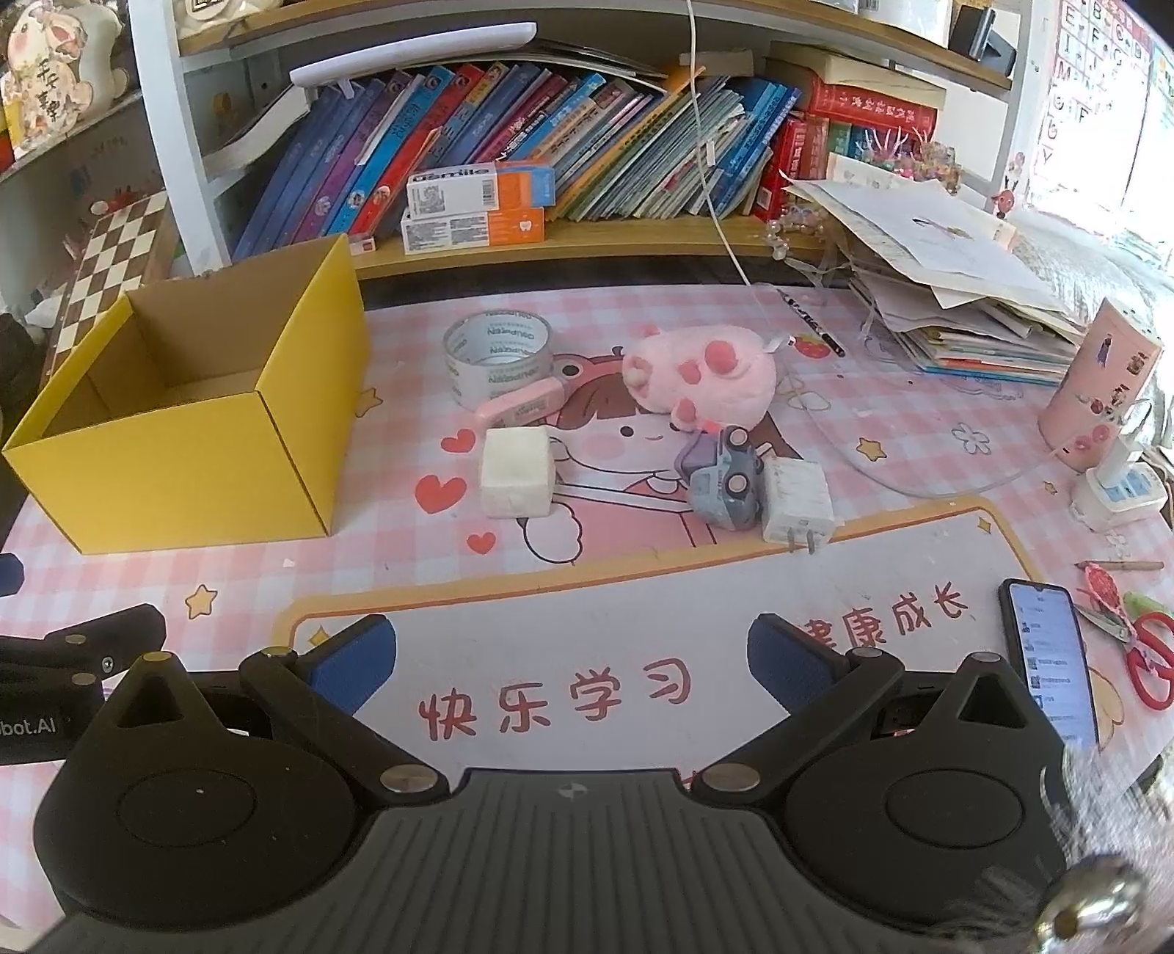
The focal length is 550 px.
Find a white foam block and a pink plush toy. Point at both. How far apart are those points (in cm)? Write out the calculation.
White foam block: pixel (515, 455), depth ≈ 33.3 cm
Pink plush toy: pixel (711, 376), depth ≈ 34.4 cm
Gap across the image ≈ 13.6 cm
Depth gap = 34.4 - 33.3 = 1.1 cm
Distance = √(gap across the image² + depth gap²) = √(13.6² + 1.1²) = 13.6 cm
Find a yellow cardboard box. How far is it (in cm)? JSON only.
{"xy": [197, 419], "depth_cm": 24.1}
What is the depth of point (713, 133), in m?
0.502
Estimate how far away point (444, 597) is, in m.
0.298
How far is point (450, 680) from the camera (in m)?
0.265
